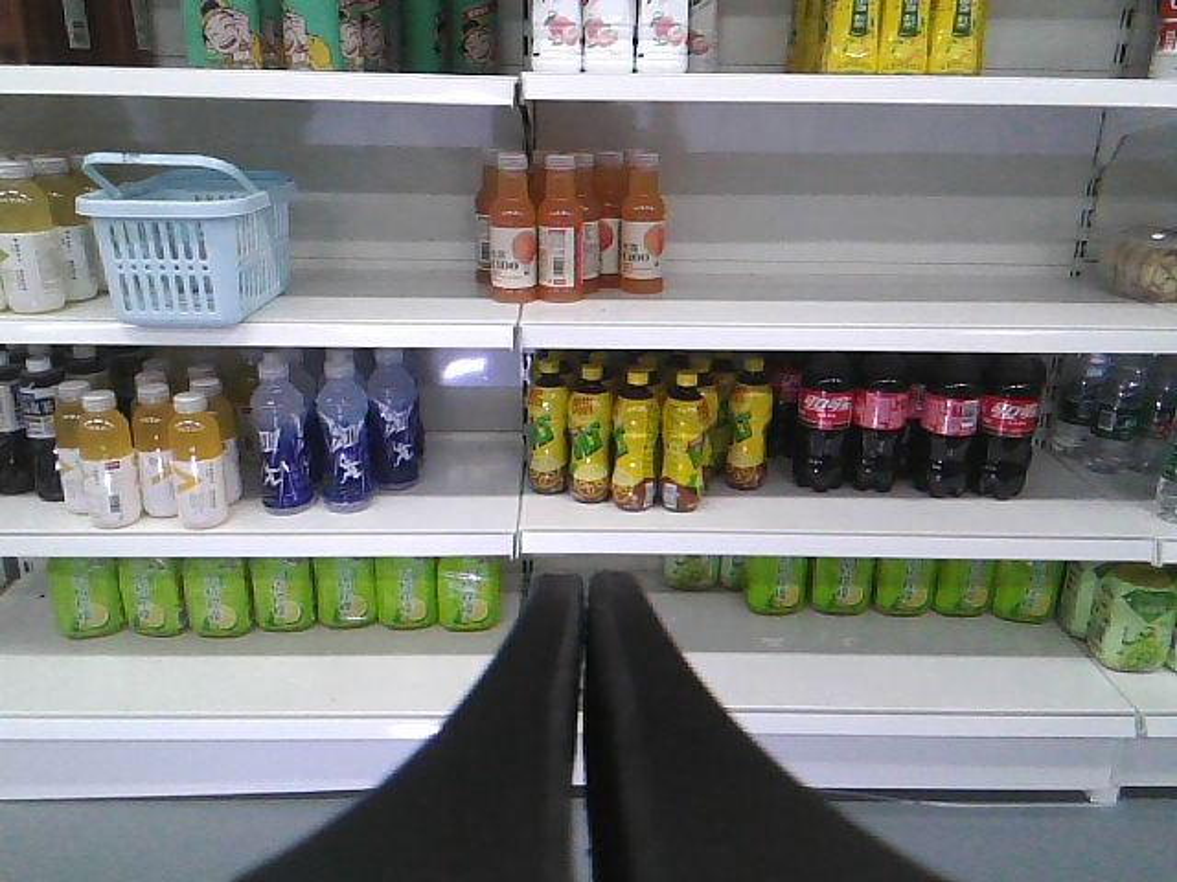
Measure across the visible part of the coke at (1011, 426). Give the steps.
True span ≈ 7.1 cm
Edges: (981, 421), (1035, 431)
Apparent span = √((1035 − 981)² + (431 − 421)²) = 55 px
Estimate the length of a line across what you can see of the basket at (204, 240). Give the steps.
True span ≈ 24.9 cm
Edges: (97, 238), (288, 243)
Apparent span = √((288 − 97)² + (243 − 238)²) = 191 px
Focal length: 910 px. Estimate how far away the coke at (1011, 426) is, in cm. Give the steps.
Distance = focal length × true span ÷ apparent span = 910 × 7.1 ÷ 55 = 117.5 cm
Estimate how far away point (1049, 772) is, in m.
1.20
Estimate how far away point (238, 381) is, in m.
1.36
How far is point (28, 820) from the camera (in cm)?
129.3
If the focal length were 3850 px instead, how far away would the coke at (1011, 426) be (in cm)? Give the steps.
Distance = focal length × true span ÷ apparent span = 3850 × 7.1 ÷ 55 = 497.0 cm
